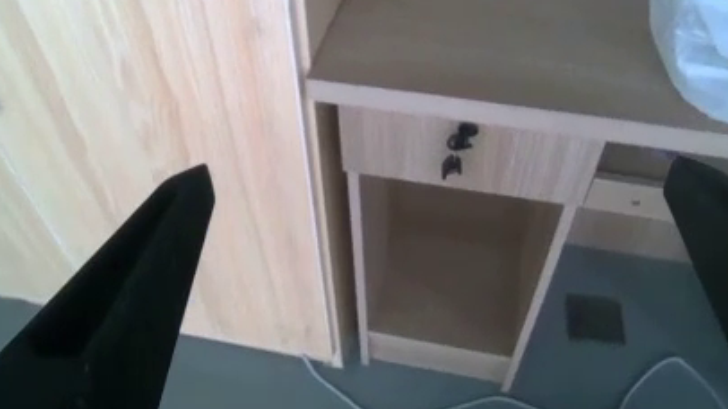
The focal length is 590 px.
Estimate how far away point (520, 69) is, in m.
0.59
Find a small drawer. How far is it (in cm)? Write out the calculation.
Location: (531, 165)
Edge pixels: (341, 138), (591, 173)
Size in pixels = sqrt((591 - 341)^2 + (173 - 138)^2) = 252 px
Physical size: about 26.5 cm
Depth = focal length * physical size / size in pixels = 590 * 26.5 / 252 = 62.0 cm
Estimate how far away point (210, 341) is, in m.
1.07
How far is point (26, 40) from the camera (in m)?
0.60
